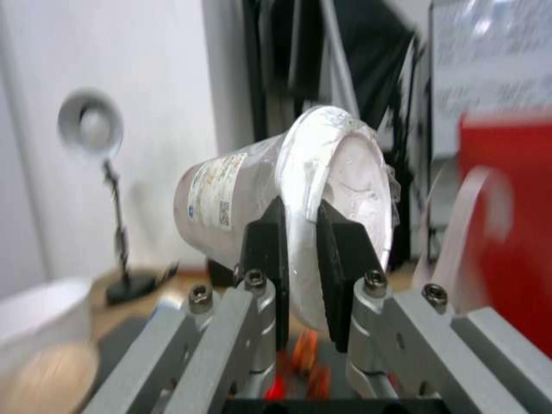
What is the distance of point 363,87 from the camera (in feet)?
3.701

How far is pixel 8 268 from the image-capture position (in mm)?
933

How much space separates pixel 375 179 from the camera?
161 mm

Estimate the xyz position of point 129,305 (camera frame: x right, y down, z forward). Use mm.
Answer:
(-346, 174, 644)

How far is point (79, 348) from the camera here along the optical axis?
471 millimetres

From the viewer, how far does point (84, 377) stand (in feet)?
1.249

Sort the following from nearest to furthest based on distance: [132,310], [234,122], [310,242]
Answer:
[310,242]
[132,310]
[234,122]

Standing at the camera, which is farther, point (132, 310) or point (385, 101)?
point (385, 101)

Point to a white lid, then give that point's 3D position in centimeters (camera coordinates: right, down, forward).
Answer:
(359,187), at (4.8, -0.9, 16.1)

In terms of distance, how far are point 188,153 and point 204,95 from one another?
0.148 metres

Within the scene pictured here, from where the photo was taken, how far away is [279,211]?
123 mm

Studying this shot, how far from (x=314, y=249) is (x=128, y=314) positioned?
613 mm

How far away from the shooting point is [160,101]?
2.796ft

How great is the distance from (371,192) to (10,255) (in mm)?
1246

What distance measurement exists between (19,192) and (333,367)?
1.133 meters

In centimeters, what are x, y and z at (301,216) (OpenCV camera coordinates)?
(1.1, 0.3, 12.8)

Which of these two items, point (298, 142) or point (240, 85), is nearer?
point (298, 142)

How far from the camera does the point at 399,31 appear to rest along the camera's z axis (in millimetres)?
1127
